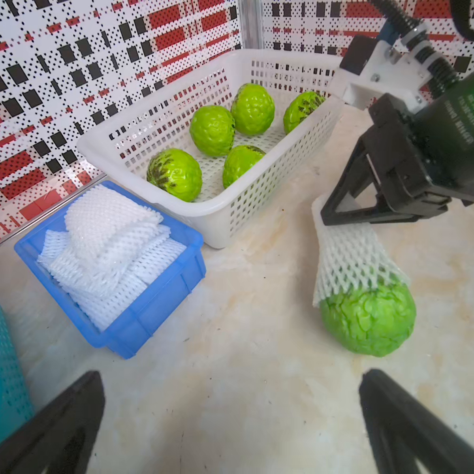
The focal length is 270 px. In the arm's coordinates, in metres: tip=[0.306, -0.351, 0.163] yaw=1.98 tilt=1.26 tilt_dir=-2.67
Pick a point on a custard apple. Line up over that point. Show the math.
Custard apple: at (369, 319)
Where the gripper would land: (268, 454)
Offset right in the image ≈ 0.088 m
Offset up in the image ≈ 0.067 m
Image right, in the arm's axes = (cos(yaw), sin(yaw)) = (cos(1.98), sin(1.98)) = (-0.398, 0.917)
Image up, in the arm's axes = (-sin(yaw), cos(yaw)) = (-0.917, -0.398)
Move = offset right × image right + offset up × image up = 0.088 × (-0.398, 0.917) + 0.067 × (-0.917, -0.398) = (-0.096, 0.054) m
Goal = tip + move = (0.306, -0.351) + (-0.096, 0.054) = (0.210, -0.297) m
Length of the move = √((-0.096)² + 0.054²) = 0.110 m
Lined up to begin with (within 0.02 m)? 0.110 ≥ 0.02, so no
